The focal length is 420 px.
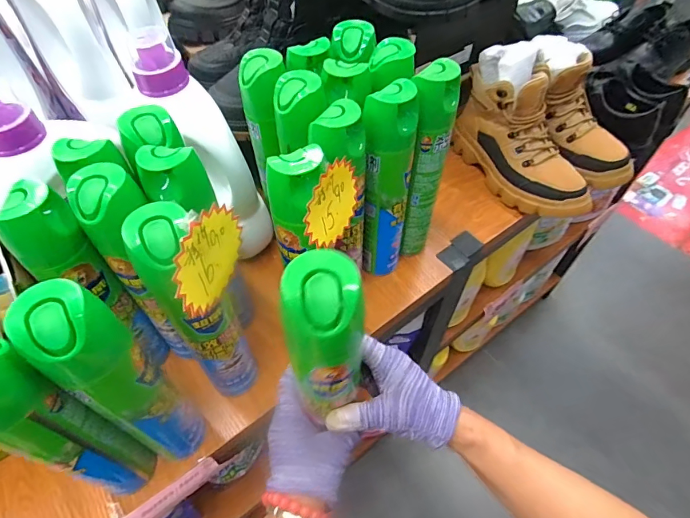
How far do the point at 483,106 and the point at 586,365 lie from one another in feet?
3.756

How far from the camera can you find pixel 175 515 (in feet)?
2.164

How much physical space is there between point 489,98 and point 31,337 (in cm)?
67.9

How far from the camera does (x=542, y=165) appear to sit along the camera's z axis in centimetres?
68.0

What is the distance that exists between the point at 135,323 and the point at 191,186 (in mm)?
193

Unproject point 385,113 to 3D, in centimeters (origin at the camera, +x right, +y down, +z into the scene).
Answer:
(4.0, -14.6, 42.3)

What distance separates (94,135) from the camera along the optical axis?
0.544 metres

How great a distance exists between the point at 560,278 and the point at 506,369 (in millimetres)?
390

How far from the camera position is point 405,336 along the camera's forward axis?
2.741 ft

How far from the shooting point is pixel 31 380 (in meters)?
0.286

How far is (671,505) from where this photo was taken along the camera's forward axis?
1.248 meters

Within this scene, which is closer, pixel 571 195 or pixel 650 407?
pixel 571 195

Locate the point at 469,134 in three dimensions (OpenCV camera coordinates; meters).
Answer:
(0.223, -0.225, 0.763)

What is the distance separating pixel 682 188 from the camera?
1.994 meters

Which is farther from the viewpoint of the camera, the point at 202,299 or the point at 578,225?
the point at 578,225

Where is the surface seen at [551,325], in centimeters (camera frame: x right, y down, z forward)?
(73.6, 23.7, 153.1)

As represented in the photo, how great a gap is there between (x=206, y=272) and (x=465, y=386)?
4.154ft

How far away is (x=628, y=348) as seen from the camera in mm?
1482

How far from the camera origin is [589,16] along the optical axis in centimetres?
98.9

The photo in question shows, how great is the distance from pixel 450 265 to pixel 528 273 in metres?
0.546

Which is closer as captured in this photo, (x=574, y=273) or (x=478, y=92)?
(x=478, y=92)

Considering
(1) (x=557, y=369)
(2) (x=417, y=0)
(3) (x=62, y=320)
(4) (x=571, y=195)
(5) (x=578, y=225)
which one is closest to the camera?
(3) (x=62, y=320)

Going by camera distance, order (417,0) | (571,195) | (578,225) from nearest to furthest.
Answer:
1. (417,0)
2. (571,195)
3. (578,225)
